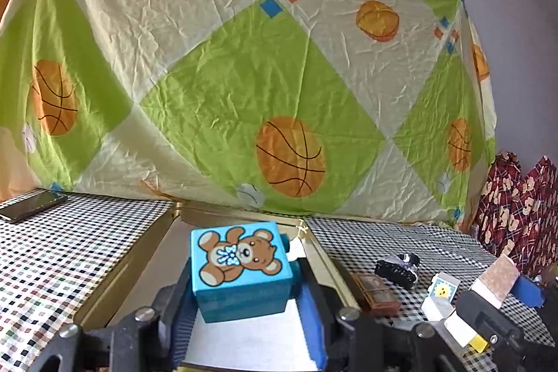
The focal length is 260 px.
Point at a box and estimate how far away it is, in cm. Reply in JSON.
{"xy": [243, 275], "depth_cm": 9.5}
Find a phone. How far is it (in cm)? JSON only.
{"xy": [22, 209], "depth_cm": 33.3}
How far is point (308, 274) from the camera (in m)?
0.101
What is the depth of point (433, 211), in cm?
60.7
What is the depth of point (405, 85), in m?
0.512
